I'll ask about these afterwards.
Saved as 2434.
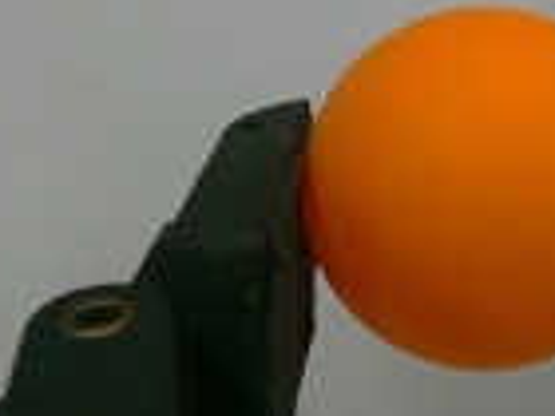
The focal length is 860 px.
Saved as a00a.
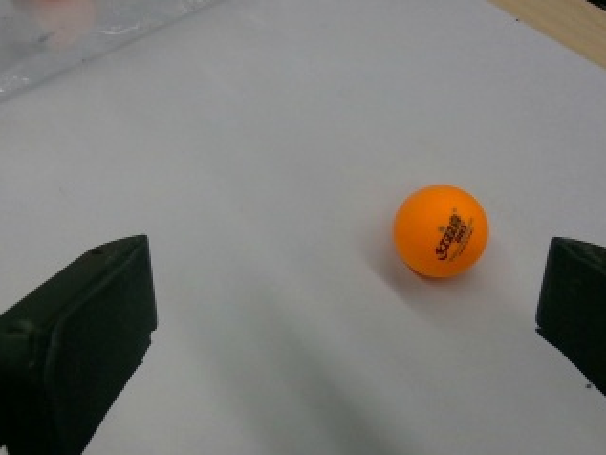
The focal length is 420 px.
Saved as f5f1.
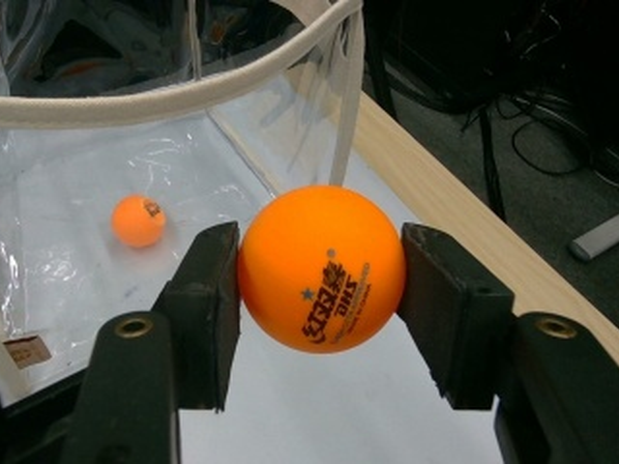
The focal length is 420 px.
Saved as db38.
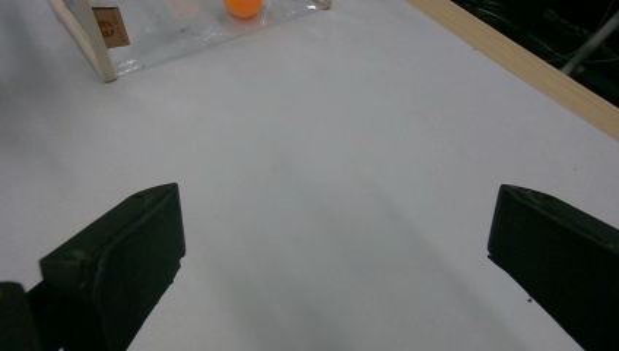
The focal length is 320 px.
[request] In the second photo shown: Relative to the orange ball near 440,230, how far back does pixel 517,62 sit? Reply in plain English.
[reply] How much farther pixel 517,62 is than the orange ball near 440,230 from the camera: 99 mm.
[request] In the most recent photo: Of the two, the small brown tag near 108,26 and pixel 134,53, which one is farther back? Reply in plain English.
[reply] Given the small brown tag near 108,26 and pixel 134,53, the farther one from the lens is pixel 134,53.
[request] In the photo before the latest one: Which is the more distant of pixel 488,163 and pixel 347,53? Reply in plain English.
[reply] Between pixel 488,163 and pixel 347,53, the more distant from the lens is pixel 488,163.
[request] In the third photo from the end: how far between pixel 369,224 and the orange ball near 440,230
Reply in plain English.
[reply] The estimated distance from the orange ball near 440,230 to pixel 369,224 is 47 mm.
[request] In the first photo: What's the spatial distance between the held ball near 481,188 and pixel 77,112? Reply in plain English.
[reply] The Euclidean distance from the held ball near 481,188 to pixel 77,112 measures 133 mm.
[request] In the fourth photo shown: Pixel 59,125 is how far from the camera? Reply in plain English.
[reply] Pixel 59,125 appears at a camera distance of 241 mm.
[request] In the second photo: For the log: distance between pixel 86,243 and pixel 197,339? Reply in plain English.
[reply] A straight line from pixel 86,243 to pixel 197,339 would be 72 mm long.
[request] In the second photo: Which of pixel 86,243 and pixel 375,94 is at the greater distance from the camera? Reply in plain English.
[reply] Checking pixel 86,243 against pixel 375,94, the farther from the camera turns out to be pixel 375,94.
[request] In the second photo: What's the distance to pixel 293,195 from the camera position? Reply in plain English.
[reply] Pixel 293,195 is at a depth of 210 mm.
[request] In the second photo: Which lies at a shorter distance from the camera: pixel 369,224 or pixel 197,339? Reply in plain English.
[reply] Looking at pixel 369,224 and pixel 197,339, the camera sits closer to pixel 197,339.
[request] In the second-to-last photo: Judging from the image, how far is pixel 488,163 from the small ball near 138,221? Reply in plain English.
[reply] Taking depth into account, pixel 488,163 and the small ball near 138,221 are 1360 mm apart.
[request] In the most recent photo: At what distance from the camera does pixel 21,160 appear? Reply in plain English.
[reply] Measured from the camera, pixel 21,160 is 222 mm away.
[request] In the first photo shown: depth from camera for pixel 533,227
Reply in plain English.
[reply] Looking through the camera, pixel 533,227 is about 78 mm away.
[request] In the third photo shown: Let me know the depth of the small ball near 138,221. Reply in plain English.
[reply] The distance between the camera and the small ball near 138,221 comes out to 310 mm.
